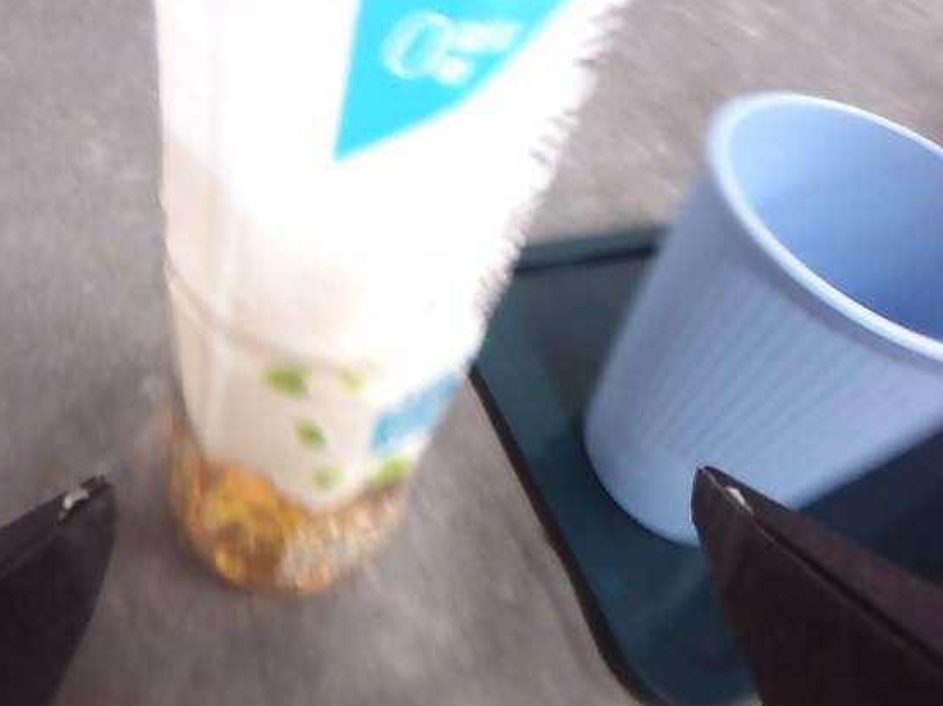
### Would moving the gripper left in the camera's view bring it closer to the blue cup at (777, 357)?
No.

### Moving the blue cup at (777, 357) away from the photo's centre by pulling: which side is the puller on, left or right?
Right.

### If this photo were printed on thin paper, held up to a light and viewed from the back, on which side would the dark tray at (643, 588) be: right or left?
Left.

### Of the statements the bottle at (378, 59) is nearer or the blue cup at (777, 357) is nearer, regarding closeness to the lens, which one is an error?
The blue cup is nearer.

